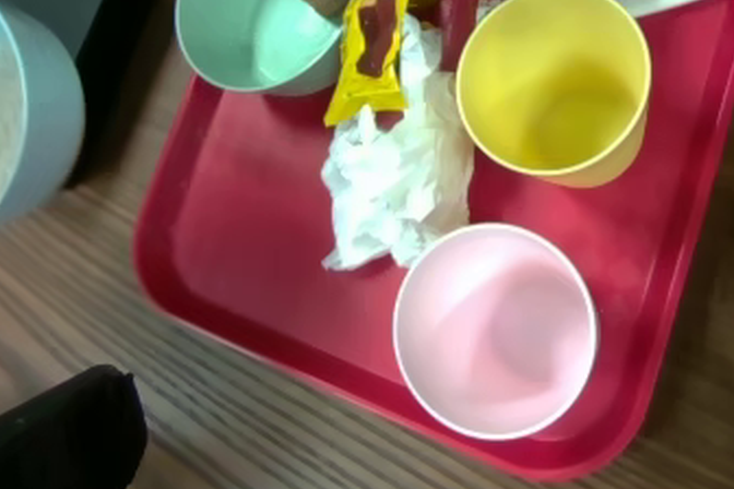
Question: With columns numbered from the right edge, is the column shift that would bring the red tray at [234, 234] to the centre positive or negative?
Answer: negative

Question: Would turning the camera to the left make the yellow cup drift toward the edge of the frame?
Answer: yes

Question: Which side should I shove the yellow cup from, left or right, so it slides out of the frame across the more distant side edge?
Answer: right

